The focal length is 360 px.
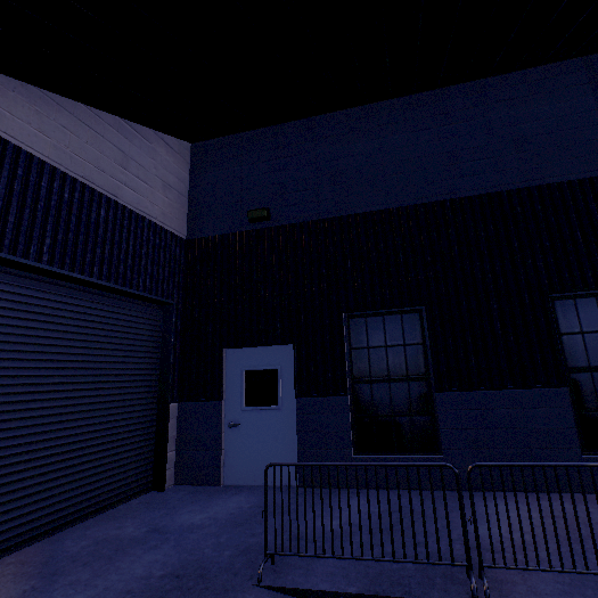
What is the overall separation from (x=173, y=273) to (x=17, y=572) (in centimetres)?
498

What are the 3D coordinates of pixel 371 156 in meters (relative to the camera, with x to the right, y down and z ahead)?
(1.53, -2.98, 7.33)

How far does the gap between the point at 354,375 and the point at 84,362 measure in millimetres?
4436

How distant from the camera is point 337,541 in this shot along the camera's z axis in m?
4.40

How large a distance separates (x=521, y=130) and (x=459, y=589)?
714 cm

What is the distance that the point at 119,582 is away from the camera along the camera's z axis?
3914 mm

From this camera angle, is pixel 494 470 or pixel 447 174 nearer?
pixel 494 470

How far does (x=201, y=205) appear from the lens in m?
8.44

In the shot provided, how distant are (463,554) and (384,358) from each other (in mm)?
3232

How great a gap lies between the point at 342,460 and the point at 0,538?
15.1 feet

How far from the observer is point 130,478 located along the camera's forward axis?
663cm

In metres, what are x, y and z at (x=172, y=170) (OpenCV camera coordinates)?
(-2.77, -2.88, 8.12)

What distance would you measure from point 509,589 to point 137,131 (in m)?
8.59

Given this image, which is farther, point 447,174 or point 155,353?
point 155,353

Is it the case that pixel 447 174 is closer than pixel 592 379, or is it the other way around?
pixel 592 379

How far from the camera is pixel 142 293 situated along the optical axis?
6.86 meters

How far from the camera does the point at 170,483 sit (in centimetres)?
729

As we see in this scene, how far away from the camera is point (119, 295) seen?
678 cm

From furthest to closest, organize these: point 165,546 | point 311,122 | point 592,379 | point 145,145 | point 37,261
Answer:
point 311,122, point 145,145, point 592,379, point 37,261, point 165,546

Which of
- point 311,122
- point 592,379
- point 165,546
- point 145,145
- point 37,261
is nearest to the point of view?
point 165,546

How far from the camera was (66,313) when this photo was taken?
5.70 meters

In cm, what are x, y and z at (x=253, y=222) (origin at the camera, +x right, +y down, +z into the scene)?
(-96, -168, 790)

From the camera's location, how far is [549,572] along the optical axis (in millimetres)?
3394
